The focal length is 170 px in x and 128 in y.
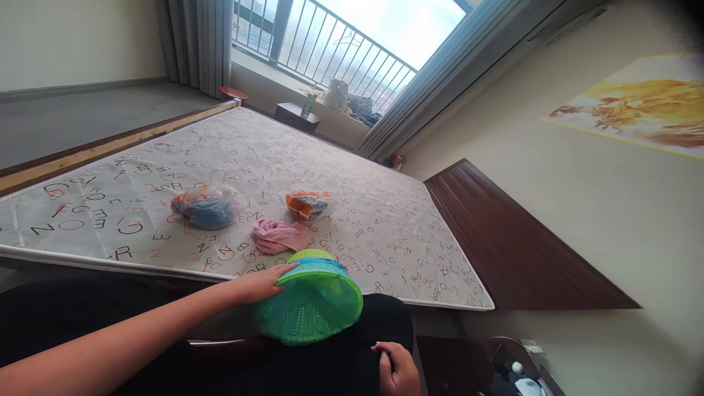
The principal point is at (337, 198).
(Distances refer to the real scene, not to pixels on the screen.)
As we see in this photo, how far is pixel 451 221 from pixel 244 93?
252.0cm

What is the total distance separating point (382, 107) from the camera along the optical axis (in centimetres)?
241.3

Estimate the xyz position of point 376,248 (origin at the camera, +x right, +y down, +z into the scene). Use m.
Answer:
(0.207, 0.356, 0.914)

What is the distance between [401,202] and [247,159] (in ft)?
3.876

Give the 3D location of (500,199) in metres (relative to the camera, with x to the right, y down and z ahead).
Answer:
(1.202, 0.005, 1.262)

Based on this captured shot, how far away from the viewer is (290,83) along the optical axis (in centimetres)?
202.1

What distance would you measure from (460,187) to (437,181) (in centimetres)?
31.1

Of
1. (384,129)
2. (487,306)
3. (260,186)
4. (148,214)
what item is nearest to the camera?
(148,214)

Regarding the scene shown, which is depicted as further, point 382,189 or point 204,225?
point 382,189

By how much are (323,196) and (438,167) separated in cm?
189.8

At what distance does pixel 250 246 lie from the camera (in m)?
0.641

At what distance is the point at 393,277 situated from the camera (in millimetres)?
825

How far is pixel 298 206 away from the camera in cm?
74.8

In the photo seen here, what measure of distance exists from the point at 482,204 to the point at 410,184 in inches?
25.01

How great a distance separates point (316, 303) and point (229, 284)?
1.036 ft

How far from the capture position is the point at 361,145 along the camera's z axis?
2.301 meters

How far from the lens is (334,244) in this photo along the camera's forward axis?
81.2 centimetres

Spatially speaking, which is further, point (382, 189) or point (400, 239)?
point (382, 189)

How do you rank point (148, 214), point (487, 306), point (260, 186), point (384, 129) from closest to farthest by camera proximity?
1. point (148, 214)
2. point (260, 186)
3. point (487, 306)
4. point (384, 129)

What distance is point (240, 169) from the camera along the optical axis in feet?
2.908

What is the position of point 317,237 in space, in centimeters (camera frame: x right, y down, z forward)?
(-9.5, 23.8, 78.9)

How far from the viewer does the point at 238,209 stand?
62.6 cm

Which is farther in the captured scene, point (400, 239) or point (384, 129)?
point (384, 129)
